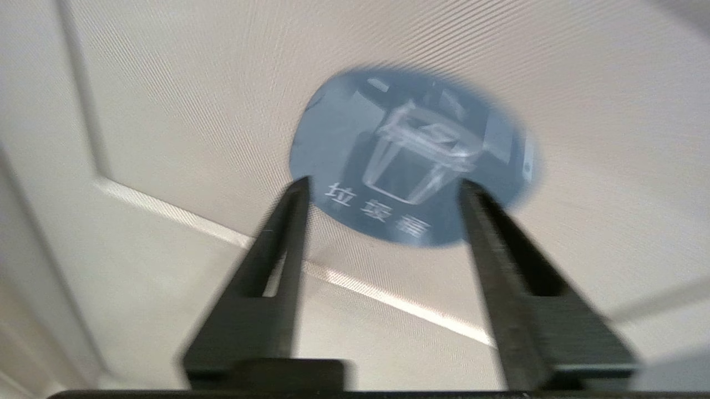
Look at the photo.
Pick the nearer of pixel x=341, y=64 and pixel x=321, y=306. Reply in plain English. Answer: Pixel x=341, y=64 is closest.
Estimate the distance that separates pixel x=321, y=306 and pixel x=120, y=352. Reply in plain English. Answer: Best guess: 336 millimetres.
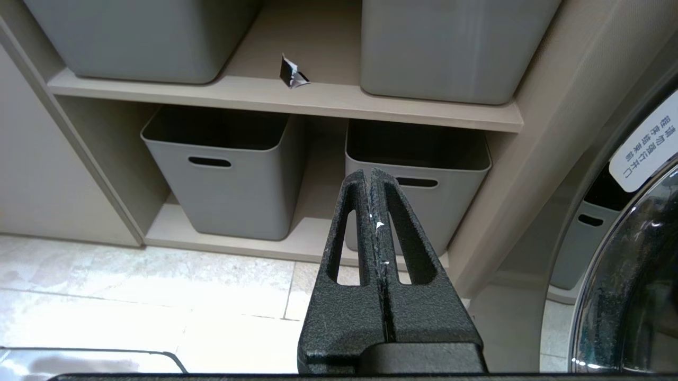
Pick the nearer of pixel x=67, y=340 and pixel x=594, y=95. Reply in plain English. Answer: Pixel x=594, y=95 is closest.
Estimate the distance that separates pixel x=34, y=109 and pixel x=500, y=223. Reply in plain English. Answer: Best guess: 772 millimetres.
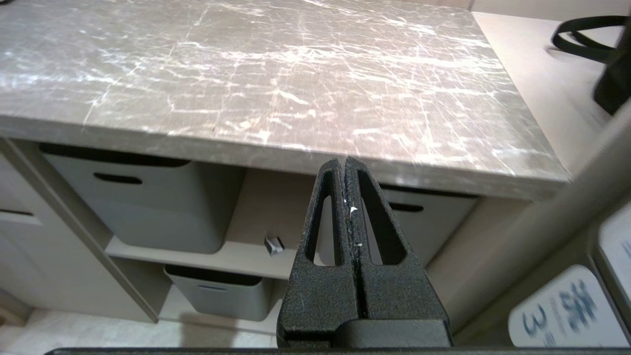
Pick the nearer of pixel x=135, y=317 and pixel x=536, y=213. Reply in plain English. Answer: Pixel x=536, y=213 is closest.
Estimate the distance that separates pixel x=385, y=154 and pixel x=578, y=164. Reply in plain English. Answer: Best guess: 205 millimetres.
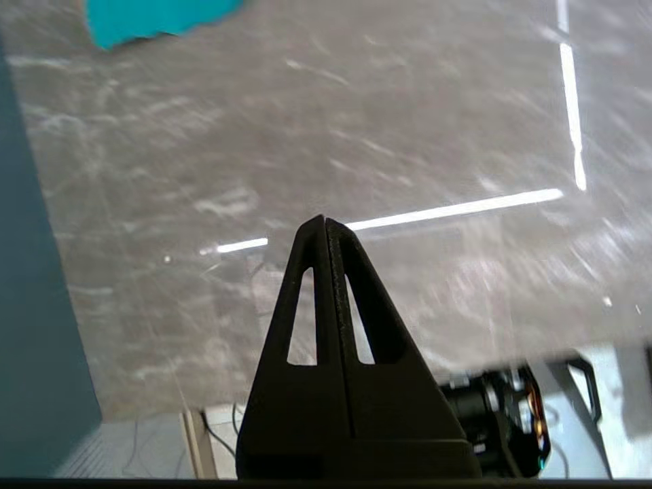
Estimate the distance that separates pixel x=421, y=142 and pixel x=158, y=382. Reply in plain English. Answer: Best guess: 242 millimetres.
